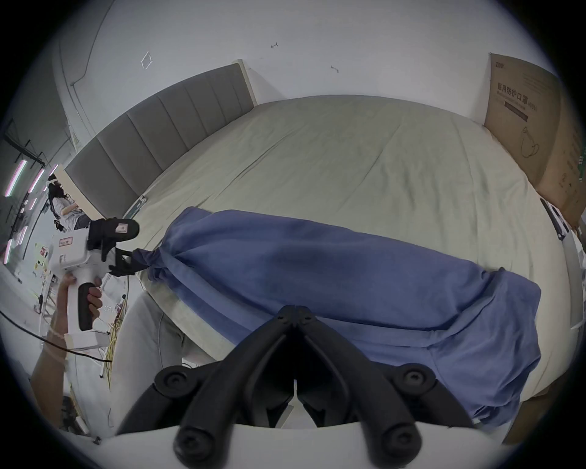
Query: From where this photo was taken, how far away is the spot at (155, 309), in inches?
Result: 9.2 inches
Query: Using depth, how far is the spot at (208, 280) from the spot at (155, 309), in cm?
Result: 15.4 centimeters
